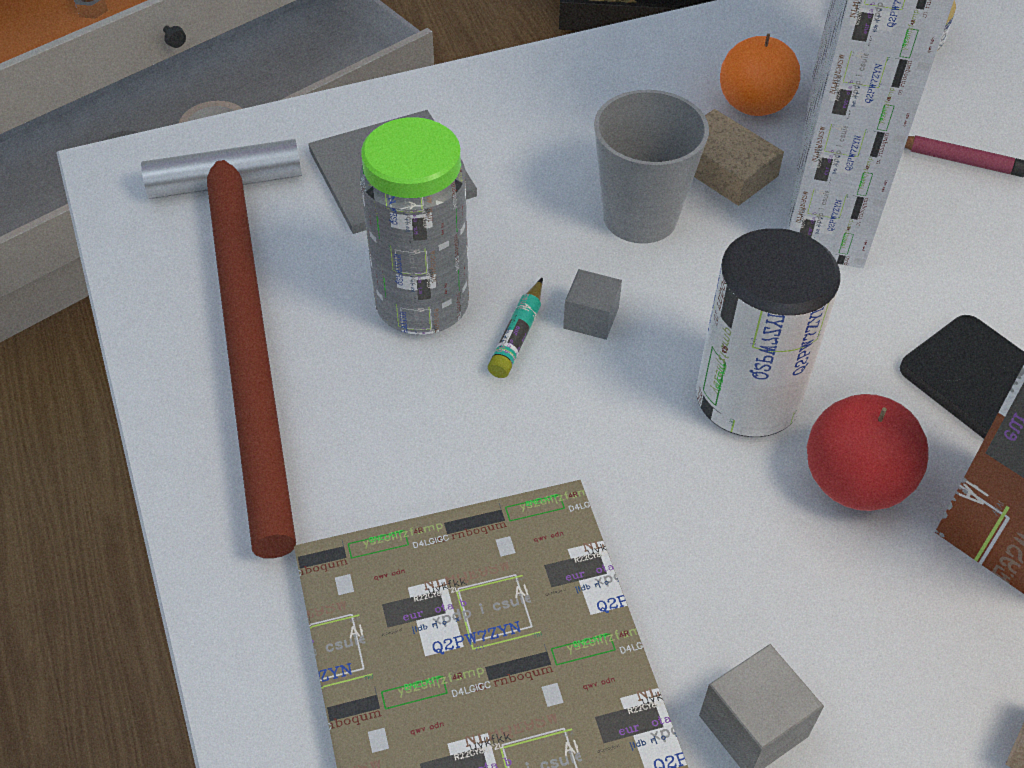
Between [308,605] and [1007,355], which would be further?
[1007,355]

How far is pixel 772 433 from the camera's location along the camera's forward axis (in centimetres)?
75.3

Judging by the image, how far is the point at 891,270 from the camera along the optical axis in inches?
33.33

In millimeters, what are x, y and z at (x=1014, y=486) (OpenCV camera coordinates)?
(265, 54, 646)

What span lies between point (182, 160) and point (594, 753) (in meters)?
0.510

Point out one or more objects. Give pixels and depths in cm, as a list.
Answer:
- marker [965, 155]: 90.6 cm
- hammer [242, 319]: 78.1 cm

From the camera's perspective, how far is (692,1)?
2.359 m

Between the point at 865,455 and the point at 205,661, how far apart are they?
379 millimetres

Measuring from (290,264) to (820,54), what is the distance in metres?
0.422

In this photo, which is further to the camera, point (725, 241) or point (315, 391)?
point (725, 241)

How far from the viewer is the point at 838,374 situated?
2.589 ft

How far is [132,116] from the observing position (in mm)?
1831

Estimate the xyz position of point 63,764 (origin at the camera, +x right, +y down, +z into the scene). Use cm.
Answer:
(-52.9, 44.9, 144.4)

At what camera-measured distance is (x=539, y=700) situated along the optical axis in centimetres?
63.6

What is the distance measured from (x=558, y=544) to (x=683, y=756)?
0.137m

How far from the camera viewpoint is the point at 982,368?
0.783 m

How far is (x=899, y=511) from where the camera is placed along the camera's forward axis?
72.5 cm

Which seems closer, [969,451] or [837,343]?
[969,451]
